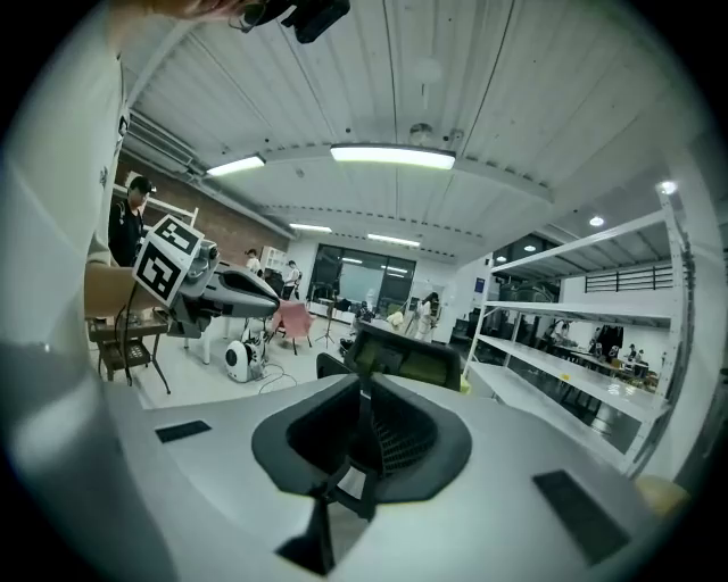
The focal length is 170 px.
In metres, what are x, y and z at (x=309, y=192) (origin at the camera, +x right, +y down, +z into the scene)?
(-1.126, -1.968, 3.078)

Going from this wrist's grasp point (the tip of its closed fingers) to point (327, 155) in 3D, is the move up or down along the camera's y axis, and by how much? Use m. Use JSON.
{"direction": "up", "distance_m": 1.701}

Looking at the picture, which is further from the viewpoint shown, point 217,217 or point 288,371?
point 217,217

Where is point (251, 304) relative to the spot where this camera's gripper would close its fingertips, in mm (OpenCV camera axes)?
(-141, -36, 92)

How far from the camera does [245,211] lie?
3620 millimetres

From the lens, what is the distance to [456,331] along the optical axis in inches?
186.76

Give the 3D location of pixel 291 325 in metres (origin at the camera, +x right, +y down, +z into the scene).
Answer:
(-1.142, 0.532, 2.488)

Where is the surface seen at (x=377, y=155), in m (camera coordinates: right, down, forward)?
(0.101, -1.292, 1.386)

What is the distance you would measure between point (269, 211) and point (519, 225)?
5.56 metres

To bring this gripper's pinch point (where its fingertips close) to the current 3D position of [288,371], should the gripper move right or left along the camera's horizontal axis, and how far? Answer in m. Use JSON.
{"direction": "left", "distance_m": 1.021}

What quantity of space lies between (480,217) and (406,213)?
4.505ft

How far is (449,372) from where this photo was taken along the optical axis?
387 mm

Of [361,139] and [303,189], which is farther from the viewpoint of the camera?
[303,189]

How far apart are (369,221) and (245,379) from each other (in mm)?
3560

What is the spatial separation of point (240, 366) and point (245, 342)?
0.30 m

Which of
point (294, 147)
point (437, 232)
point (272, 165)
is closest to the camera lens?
point (294, 147)

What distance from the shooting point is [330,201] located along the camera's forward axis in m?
3.35

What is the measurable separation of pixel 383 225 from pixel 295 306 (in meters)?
2.48

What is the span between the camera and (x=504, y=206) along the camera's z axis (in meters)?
1.98

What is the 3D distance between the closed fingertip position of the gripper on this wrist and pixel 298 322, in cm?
265.7

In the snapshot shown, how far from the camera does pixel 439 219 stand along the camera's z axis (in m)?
3.07

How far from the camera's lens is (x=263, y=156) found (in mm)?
1898

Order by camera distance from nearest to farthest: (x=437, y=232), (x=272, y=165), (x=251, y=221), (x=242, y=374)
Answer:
(x=242, y=374) → (x=272, y=165) → (x=437, y=232) → (x=251, y=221)

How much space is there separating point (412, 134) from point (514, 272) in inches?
70.67

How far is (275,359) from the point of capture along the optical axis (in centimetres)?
220.5

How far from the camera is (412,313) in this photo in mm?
5001

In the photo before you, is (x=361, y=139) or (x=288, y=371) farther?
(x=288, y=371)
